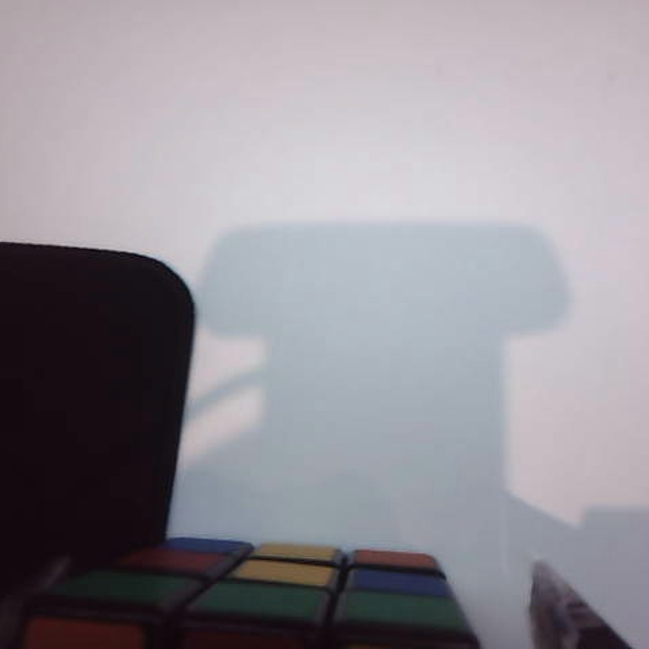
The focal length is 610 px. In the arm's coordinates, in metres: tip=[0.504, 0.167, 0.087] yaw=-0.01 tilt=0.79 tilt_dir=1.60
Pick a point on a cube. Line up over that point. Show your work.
Cube: pixel (254, 595)
Going straight down, the gripper lands at: (297, 561)
Offset right in the image: about -0.005 m
Offset up in the image: about -0.004 m
Image right, in the arm's axes = (cos(yaw), sin(yaw)) = (cos(-0.01), sin(-0.01)) = (1.000, -0.010)
Image up, in the arm's axes = (-sin(yaw), cos(yaw)) = (0.010, 1.000)
Move = offset right * image right + offset up * image up = -0.005 * (1.000, -0.010) + (-0.004) * (0.010, 1.000) = (-0.005, -0.004) m
New position = tip + move = (0.504, 0.167) + (-0.005, -0.004) = (0.499, 0.163) m
Length of the move = sqrt((-0.005)^2 + (-0.004)^2) = 0.006 m
Lined up already (within 0.02 m)? 0.006 < 0.02, so yes
